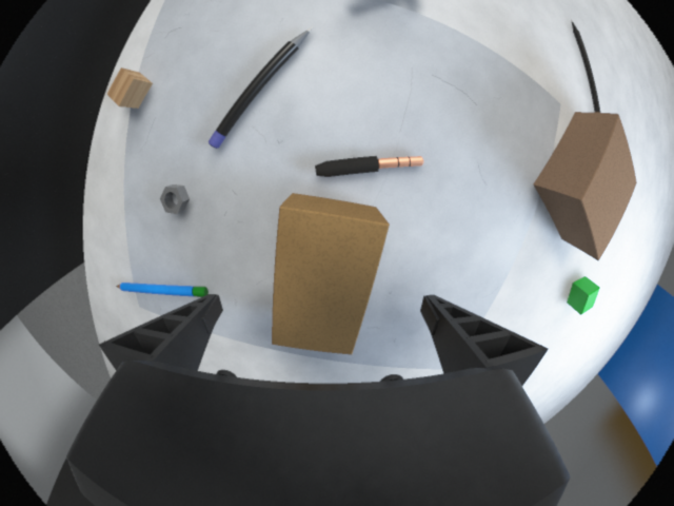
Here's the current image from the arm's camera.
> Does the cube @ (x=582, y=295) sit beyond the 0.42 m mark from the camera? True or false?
false
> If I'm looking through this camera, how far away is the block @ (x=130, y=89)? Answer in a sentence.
The depth is 0.093 m.
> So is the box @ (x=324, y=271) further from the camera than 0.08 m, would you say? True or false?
true
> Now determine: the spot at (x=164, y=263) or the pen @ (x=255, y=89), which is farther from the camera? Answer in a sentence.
The spot at (x=164, y=263) is farther.
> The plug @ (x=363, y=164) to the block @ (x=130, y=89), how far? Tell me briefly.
About 0.177 m.
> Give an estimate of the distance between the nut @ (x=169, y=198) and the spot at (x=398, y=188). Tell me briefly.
0.165 m or so.
